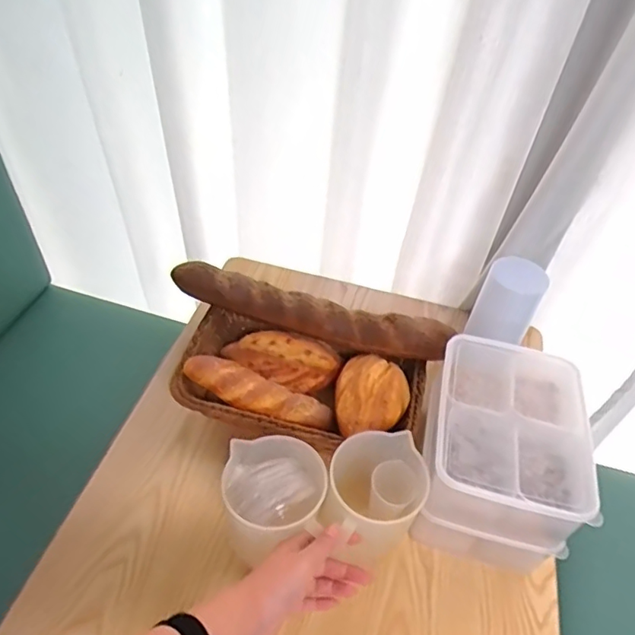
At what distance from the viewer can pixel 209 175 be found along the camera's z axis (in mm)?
1229

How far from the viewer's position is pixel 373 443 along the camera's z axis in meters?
0.65

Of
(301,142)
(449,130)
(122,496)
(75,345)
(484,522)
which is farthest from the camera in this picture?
(75,345)

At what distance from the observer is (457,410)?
666 millimetres

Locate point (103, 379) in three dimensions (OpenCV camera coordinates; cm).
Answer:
(-70.3, 20.4, 179.7)

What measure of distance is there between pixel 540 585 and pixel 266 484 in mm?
376

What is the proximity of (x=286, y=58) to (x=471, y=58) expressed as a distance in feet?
1.00

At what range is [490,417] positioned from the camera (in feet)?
2.18

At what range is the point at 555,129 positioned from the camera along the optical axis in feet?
2.54

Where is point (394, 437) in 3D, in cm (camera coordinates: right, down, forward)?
(9.1, 14.2, 65.4)

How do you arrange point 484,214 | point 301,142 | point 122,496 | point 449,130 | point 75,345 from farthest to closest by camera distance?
point 75,345, point 301,142, point 484,214, point 449,130, point 122,496

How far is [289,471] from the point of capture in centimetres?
61.8

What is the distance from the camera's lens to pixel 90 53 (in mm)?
1008

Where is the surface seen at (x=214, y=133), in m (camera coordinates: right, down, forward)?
(-0.216, -0.387, 1.153)

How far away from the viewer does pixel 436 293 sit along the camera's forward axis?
1074 millimetres

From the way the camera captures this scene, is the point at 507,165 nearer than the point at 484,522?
No

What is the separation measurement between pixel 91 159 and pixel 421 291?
77.8 centimetres

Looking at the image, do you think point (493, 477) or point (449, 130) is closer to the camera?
point (493, 477)

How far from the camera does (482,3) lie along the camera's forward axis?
66.9 cm

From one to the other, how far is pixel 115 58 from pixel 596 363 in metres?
1.09

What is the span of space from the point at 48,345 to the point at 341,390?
112.8 centimetres

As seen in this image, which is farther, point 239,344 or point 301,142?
point 301,142

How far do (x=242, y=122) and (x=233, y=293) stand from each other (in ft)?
1.06
